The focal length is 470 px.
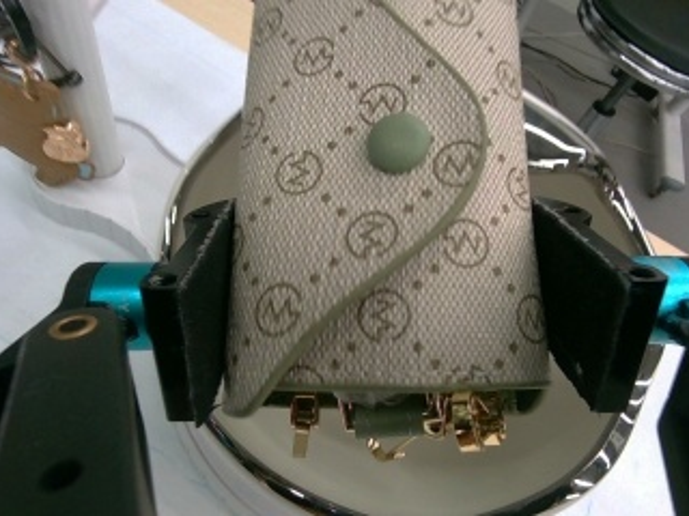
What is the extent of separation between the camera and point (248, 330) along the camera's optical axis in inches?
3.33

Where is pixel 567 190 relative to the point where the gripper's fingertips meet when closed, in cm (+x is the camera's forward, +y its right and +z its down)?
(1.4, 5.2, -2.5)

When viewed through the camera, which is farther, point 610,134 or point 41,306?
point 610,134

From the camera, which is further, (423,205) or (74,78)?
(74,78)

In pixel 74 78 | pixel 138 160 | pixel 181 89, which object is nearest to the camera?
pixel 74 78

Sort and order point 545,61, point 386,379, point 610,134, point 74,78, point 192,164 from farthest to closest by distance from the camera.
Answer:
1. point 545,61
2. point 610,134
3. point 74,78
4. point 192,164
5. point 386,379

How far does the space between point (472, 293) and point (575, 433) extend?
0.056 m

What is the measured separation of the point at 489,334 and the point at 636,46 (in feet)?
2.946

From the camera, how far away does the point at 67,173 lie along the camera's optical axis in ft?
0.623

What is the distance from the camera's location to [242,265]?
0.291 ft

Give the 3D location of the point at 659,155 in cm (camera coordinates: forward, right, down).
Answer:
(149.8, 101.7, -33.0)

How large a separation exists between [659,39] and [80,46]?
901 mm

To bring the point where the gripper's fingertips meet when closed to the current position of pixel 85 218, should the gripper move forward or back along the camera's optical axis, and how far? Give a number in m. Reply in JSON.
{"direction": "forward", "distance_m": 0.083}

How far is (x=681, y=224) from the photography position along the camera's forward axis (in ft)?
4.618

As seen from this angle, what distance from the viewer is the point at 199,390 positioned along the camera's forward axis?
78 millimetres

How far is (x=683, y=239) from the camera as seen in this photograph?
137.0cm

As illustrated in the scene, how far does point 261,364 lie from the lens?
0.082 metres

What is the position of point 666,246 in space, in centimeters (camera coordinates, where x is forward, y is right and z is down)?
(31.3, 21.7, -0.8)

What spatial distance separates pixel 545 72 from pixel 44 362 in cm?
193.2

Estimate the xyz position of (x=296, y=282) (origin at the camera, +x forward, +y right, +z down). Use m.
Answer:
(0.084, -0.009, 0.004)

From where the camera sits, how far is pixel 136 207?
7.85 inches

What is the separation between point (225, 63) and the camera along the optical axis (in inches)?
10.90

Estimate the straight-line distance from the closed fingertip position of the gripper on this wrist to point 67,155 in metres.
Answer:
0.139

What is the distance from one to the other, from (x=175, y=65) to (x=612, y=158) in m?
1.592

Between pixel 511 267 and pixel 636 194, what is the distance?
1.615 metres

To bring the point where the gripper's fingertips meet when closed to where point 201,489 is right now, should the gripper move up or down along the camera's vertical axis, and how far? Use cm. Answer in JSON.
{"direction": "down", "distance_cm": 7.3}

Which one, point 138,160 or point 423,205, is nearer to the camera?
point 423,205
